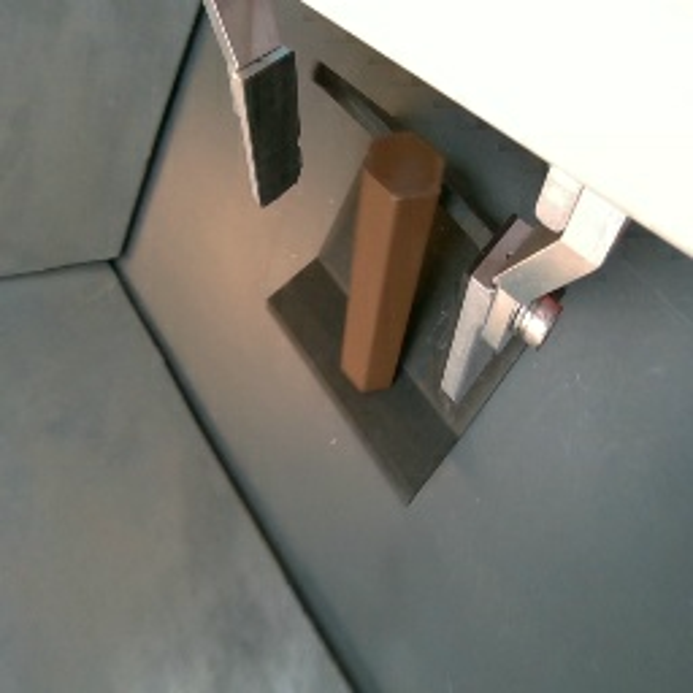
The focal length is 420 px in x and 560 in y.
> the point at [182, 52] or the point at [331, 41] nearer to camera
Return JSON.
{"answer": "point at [331, 41]"}
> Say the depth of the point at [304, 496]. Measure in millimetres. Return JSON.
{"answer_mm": 298}
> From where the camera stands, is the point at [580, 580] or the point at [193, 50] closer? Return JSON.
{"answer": "point at [580, 580]"}
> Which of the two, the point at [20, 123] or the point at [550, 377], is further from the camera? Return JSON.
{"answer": "point at [20, 123]"}
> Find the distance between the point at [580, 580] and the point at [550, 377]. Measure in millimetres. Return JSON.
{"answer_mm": 78}
